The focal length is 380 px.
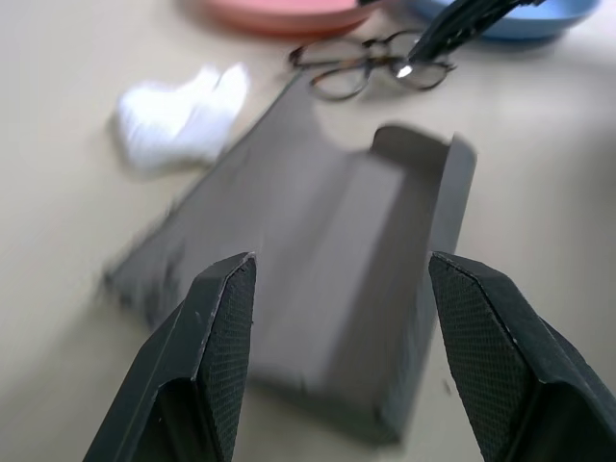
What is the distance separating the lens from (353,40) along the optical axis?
31.7 centimetres

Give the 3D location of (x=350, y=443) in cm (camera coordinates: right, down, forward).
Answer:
(1.4, 6.9, 12.4)

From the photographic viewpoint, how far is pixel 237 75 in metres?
0.266

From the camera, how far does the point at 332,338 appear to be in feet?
0.468

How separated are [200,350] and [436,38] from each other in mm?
273

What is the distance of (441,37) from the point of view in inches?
10.19

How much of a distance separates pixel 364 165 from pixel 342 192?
0.079 ft

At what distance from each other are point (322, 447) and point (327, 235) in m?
0.094

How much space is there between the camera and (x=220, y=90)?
25.2 cm

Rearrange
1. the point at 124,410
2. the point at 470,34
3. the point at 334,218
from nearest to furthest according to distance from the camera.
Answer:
the point at 124,410, the point at 334,218, the point at 470,34

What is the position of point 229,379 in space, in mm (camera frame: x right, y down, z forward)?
(-15, 28, 73)

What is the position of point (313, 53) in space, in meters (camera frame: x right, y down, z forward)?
(0.004, -0.144, 0.303)

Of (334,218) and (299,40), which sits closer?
(334,218)

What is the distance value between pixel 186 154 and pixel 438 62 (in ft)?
0.696

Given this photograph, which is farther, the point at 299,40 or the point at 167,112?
the point at 299,40

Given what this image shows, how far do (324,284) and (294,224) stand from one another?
0.042m

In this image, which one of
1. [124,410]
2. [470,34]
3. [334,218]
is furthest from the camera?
[470,34]

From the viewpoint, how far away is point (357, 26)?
0.329m

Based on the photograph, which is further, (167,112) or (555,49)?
(555,49)

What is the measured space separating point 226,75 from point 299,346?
0.201 metres

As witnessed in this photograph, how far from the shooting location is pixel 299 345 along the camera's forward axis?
0.142 metres

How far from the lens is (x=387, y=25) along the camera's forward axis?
1.094ft

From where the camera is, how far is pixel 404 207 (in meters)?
0.193
